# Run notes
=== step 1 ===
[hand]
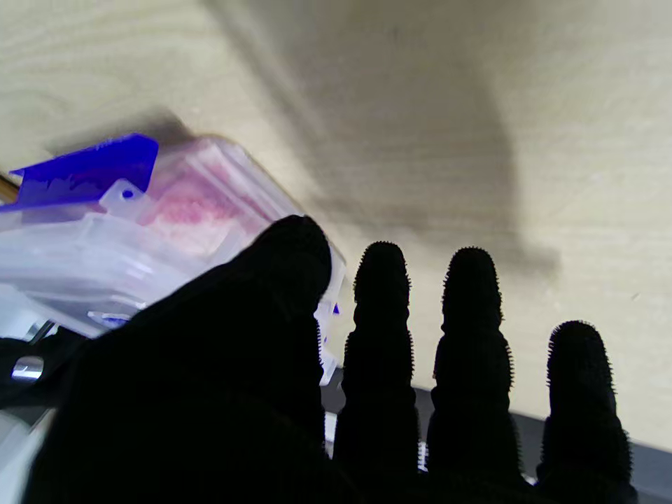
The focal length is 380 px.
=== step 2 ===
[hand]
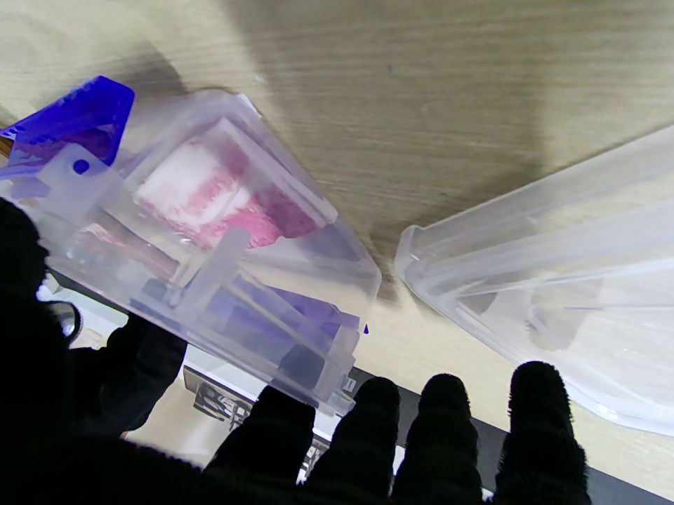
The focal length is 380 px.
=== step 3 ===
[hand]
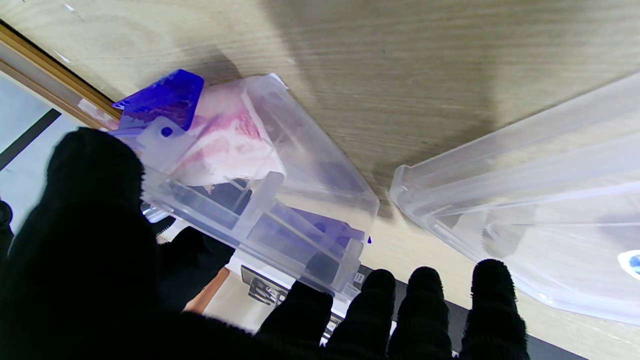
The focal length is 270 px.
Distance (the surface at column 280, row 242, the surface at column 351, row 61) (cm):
7
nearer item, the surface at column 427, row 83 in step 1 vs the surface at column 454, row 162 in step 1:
surface at column 427, row 83 in step 1
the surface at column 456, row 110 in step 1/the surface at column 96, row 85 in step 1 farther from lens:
surface at column 96, row 85 in step 1
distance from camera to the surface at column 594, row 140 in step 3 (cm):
8
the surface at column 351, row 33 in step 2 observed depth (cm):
9
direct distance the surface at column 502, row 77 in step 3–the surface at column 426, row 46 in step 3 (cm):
2
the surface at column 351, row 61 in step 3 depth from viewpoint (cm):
10
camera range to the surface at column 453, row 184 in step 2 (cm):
11
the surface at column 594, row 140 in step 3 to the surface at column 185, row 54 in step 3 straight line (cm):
17
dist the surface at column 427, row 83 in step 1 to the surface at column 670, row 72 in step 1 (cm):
6
